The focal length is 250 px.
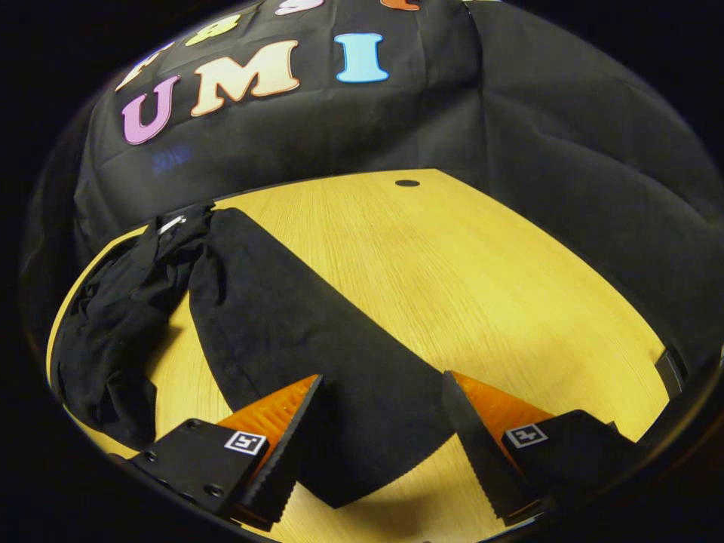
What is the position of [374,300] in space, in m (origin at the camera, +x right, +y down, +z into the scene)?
(0.010, 0.027, 0.205)

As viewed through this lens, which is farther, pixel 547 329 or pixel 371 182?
pixel 371 182

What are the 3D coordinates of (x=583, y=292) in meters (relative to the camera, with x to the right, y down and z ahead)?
(0.237, 0.017, 0.188)

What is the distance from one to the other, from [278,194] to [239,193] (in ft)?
1.018

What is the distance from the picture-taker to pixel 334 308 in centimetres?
19.7

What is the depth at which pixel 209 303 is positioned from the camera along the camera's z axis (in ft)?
0.687

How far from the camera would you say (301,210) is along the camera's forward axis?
410 mm

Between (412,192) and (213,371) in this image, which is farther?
(412,192)

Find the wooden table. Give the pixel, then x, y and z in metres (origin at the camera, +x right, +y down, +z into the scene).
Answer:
(501, 286), at (0.131, 0.014, 0.207)

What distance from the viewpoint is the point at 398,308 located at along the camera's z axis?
19.4 centimetres

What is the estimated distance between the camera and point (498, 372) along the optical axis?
134 mm

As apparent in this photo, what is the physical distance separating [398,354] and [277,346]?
8.8 centimetres

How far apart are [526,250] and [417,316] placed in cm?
18.9

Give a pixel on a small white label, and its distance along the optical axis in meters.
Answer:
[170,224], 0.438 meters

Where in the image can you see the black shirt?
(124, 316)

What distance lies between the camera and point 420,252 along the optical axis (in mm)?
265

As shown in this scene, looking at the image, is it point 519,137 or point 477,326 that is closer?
point 477,326

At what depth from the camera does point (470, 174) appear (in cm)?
87.1

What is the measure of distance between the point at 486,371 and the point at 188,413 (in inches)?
8.46

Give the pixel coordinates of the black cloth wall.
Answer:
(578, 188)

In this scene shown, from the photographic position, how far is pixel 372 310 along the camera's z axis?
0.195 m
